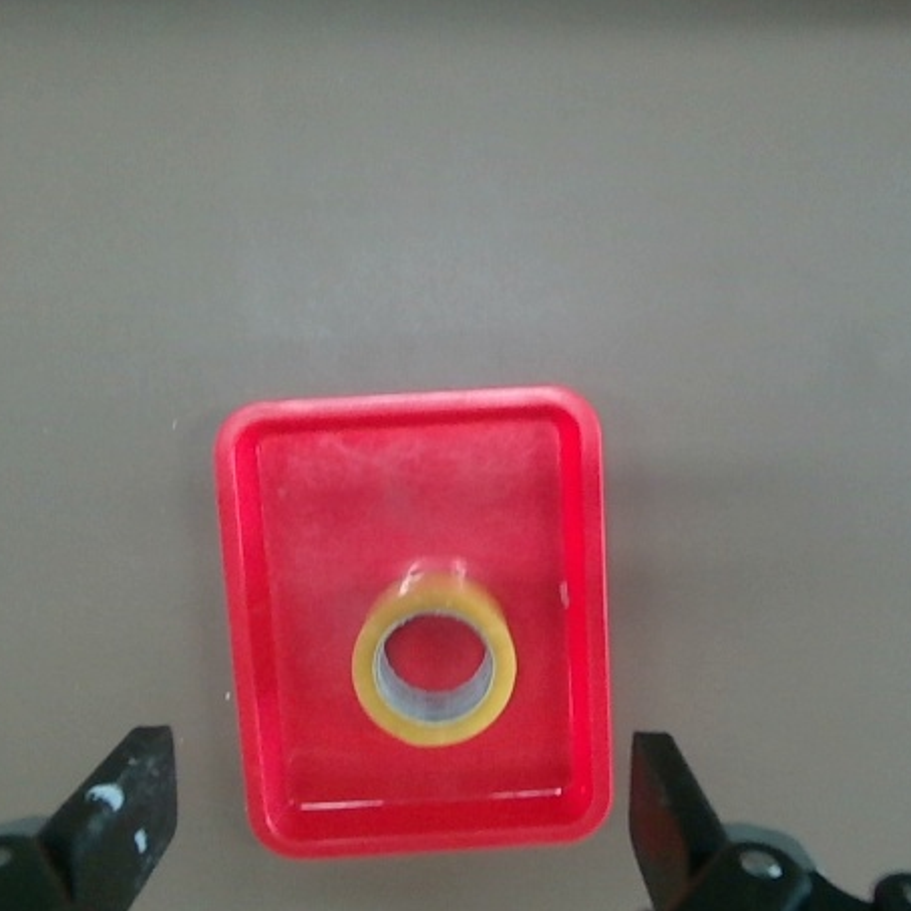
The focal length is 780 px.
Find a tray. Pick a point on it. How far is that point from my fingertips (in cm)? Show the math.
Where the fingertips would meet: at (410, 751), depth ≈ 16.4 cm
Tray: at (296, 503), depth ≈ 56.5 cm
Forward = object depth − fingertip depth = 56.5 − 16.4 = 40.1 cm
Right of the fingertips ≈ -10.9 cm
Down from the fingertips ≈ -3.4 cm
Straight-line distance = √(forward² + right² + down²) = √(40.1² + (-10.9)² + (-3.4)²) = 41.7 cm
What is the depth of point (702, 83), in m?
0.537
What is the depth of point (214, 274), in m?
0.547
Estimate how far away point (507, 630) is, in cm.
53.8
